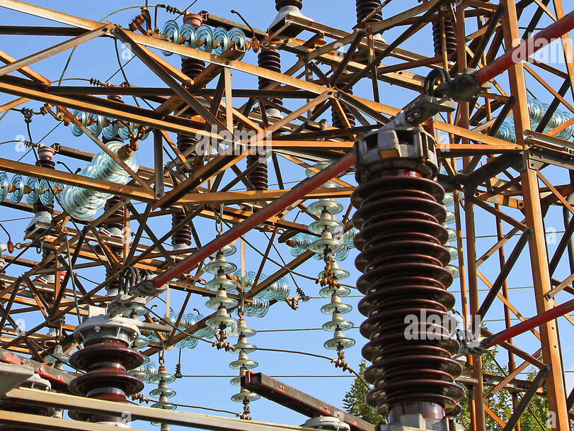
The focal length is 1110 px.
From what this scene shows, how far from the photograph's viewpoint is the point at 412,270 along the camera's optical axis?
6.29m

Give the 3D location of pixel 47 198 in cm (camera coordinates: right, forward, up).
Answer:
(-404, 1869, 28)

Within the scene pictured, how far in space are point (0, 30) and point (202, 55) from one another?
2.24 metres

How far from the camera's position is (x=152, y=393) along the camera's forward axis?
19277mm

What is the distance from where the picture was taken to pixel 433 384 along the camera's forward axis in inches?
231

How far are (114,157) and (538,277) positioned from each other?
5189 mm

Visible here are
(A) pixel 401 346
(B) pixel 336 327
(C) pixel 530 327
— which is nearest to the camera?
(A) pixel 401 346

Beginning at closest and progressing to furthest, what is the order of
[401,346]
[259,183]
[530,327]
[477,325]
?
[401,346] → [530,327] → [477,325] → [259,183]

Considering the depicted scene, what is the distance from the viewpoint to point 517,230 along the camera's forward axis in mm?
12793

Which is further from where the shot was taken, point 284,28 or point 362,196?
point 284,28

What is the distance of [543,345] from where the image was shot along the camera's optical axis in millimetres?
11780

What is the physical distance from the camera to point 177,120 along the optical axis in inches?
505

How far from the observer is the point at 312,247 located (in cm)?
1477

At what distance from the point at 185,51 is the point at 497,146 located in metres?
3.70

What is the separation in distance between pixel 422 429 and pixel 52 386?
3130 mm

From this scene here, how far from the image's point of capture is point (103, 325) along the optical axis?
750 cm

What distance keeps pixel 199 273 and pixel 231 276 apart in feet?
4.78

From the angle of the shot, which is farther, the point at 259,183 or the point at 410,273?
the point at 259,183

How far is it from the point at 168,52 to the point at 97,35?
89 centimetres

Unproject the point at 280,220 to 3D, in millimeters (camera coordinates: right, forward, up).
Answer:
(-98, 17043, -70)

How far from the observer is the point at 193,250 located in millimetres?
17791

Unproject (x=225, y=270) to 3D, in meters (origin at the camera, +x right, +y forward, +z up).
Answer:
(-0.91, 16.47, -0.81)

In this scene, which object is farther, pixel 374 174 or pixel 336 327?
pixel 336 327
